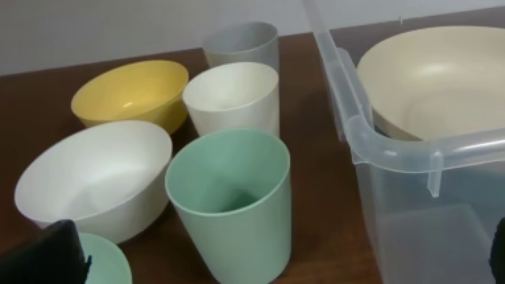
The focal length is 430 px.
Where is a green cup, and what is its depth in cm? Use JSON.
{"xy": [228, 178], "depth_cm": 29.6}
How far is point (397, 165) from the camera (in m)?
0.166
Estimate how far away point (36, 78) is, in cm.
59.8
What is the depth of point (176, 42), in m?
0.614
